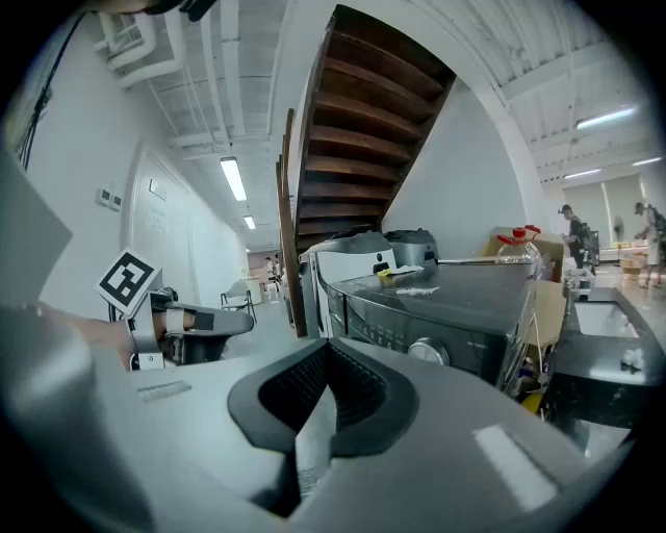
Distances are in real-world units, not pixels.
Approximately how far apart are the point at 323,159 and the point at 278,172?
2.700ft

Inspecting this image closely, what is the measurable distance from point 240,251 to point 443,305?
182.76 inches

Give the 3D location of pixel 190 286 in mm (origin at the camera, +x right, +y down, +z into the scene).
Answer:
(-1699, 276, 1536)

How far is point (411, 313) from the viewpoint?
228 millimetres

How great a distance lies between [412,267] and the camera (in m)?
0.670

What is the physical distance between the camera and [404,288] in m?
0.378

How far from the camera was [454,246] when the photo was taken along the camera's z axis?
1188 millimetres

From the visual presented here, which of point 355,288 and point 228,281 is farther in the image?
point 228,281

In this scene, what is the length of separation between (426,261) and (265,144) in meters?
2.276

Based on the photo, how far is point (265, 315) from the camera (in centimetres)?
294.0

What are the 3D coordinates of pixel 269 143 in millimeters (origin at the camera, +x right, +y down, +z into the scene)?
(-786, -1544, 1643)

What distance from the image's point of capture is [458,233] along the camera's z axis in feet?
3.730

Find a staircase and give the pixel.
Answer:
(365, 115)

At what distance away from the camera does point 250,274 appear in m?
4.075

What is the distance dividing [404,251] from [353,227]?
0.556 metres

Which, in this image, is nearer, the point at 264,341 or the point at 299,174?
the point at 299,174

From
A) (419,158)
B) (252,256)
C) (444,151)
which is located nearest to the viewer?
(444,151)

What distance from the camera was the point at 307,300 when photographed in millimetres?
1196

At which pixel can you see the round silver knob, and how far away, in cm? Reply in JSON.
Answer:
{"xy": [424, 351], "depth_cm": 18.4}
